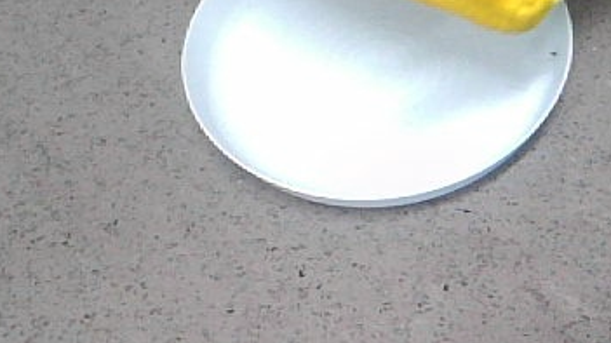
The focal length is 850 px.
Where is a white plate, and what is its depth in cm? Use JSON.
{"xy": [342, 91], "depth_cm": 40.6}
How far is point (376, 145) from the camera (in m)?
0.388
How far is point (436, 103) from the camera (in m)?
0.398
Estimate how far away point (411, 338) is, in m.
0.342
